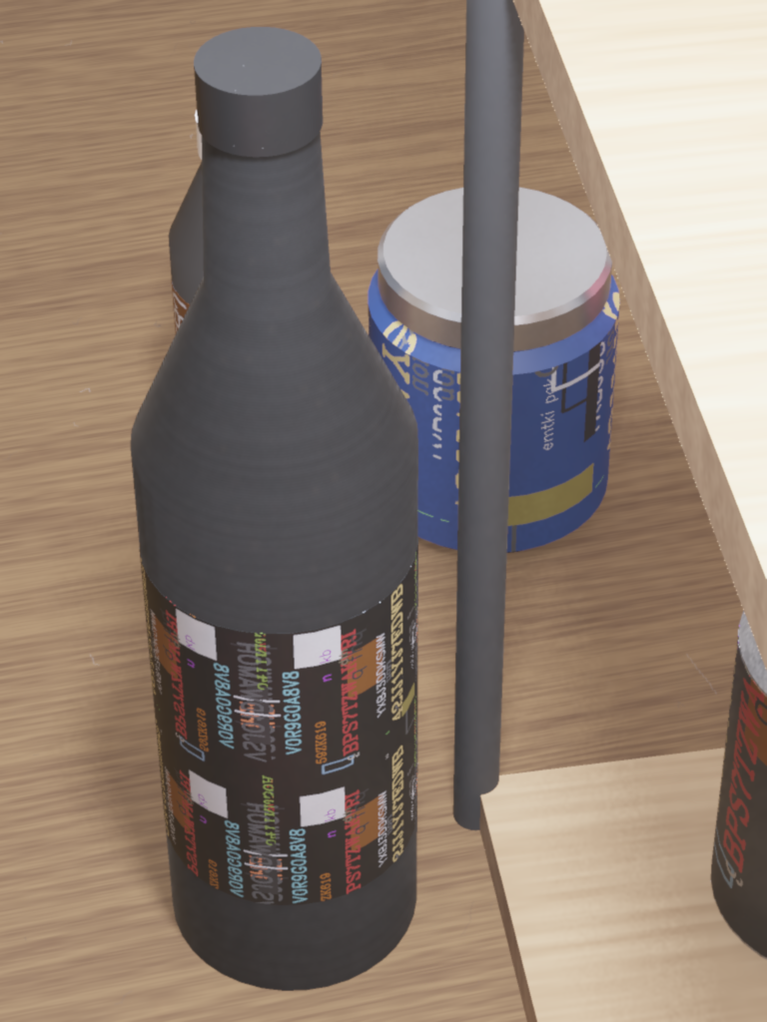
From the camera, how far is the jar @ (x=545, y=360) (metres)? Answer: Roughly 0.87 m.
Quick one: depth of the surface at (x=405, y=277) (metres)? Answer: Around 0.88 m.
Need to know the nearer one: the surface at (x=374, y=372) or the surface at (x=297, y=26). Answer: The surface at (x=374, y=372) is closest.
The bottle @ (x=280, y=561) to the jar @ (x=545, y=360), how far (metres)? Answer: I get 0.23 m.
In this picture, how far from the camera is the bottle @ (x=280, y=561) (metres)? Answer: Looks like 0.67 m.
What distance is the surface at (x=629, y=1008) from the camera at (metres)? Answer: The camera is 0.76 m from the surface at (x=629, y=1008).
quick q: the surface at (x=428, y=623) farther from cam than the surface at (x=527, y=55)? Answer: no
please estimate depth for the surface at (x=216, y=780)
(Unit: metres) Answer: Maybe 0.73 m.
